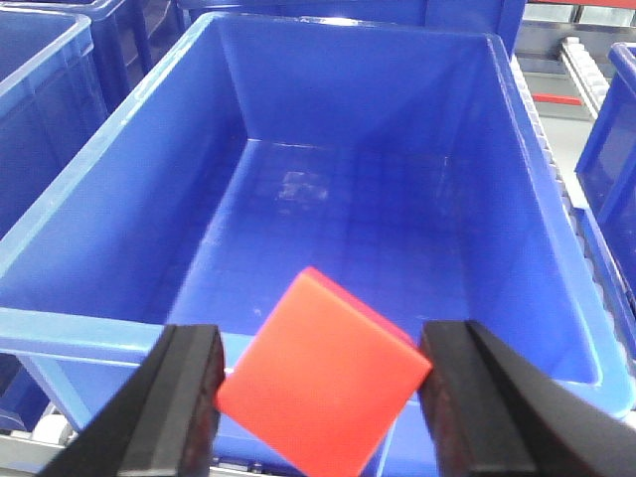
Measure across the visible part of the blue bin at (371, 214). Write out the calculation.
True size ≈ 35.9 cm
Opposite edges: (18, 222), (563, 211)
Size in the image = √((563 - 18)² + (222 - 211)²) = 545 px
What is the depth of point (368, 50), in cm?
60.4
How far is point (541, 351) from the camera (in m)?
0.311
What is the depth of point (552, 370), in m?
0.293
